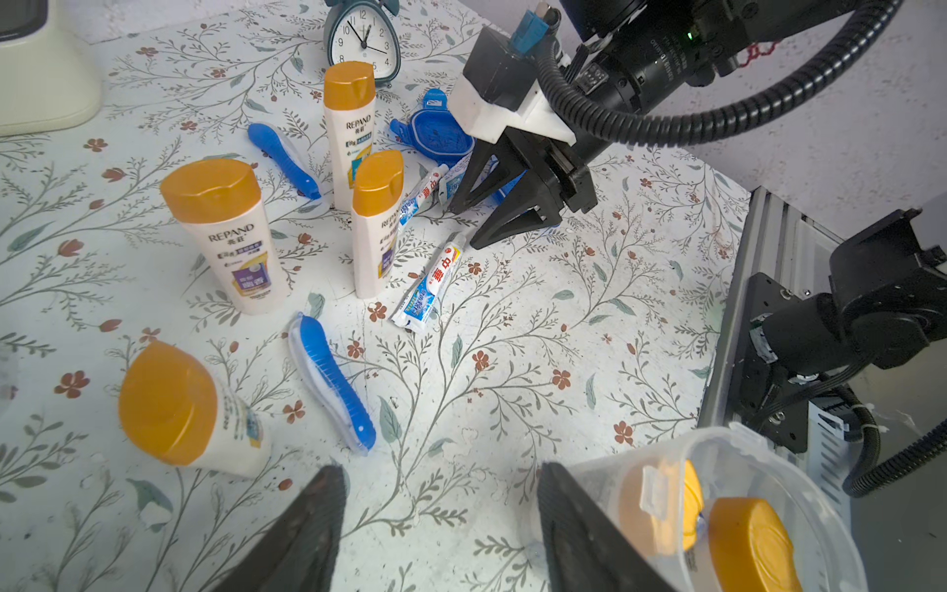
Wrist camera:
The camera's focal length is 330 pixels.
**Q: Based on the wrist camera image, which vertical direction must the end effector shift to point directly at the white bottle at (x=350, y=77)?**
up

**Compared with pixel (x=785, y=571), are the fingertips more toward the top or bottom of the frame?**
top

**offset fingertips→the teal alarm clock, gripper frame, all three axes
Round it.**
10 cm left, 17 cm up, 40 cm forward

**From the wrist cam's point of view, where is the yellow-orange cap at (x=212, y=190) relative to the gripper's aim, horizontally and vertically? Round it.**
12 cm left, 6 cm up

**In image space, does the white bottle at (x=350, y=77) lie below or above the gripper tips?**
above

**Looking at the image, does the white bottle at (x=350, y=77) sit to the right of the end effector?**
no

